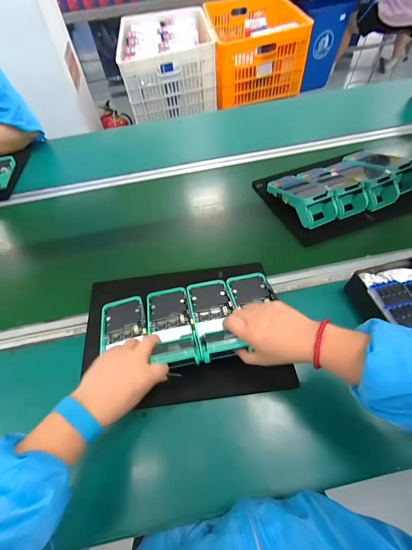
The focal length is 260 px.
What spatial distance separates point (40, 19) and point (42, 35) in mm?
50

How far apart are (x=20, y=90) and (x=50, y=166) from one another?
0.547 m

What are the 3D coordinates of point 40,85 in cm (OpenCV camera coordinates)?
(-77.8, -87.4, 123.6)

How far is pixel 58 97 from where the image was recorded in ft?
4.283

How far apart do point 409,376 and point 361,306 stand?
0.716 ft

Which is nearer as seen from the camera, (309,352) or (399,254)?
(309,352)

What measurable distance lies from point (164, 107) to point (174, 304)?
138.1 cm

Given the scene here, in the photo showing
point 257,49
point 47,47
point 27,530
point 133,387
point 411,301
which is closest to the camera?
point 27,530

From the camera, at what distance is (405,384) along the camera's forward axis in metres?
0.253

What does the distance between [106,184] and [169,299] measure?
46.6 centimetres

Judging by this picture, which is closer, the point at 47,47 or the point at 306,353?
the point at 306,353

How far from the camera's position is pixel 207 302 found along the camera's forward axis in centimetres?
46.1

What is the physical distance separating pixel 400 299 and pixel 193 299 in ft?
1.135

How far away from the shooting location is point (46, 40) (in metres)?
1.212

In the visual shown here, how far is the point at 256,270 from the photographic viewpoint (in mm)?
523

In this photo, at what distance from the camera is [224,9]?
1852 millimetres

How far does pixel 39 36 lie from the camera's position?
1.178 m

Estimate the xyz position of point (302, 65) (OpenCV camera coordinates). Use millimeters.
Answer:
(521, -1129, 1524)

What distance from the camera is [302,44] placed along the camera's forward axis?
1.467m

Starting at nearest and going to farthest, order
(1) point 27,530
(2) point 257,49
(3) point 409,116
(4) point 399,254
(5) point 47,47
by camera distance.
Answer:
(1) point 27,530, (4) point 399,254, (3) point 409,116, (5) point 47,47, (2) point 257,49

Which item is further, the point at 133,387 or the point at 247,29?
the point at 247,29

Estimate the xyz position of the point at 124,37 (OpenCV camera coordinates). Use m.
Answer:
(-0.478, -1.350, 1.565)

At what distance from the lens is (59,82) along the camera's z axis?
1.300m
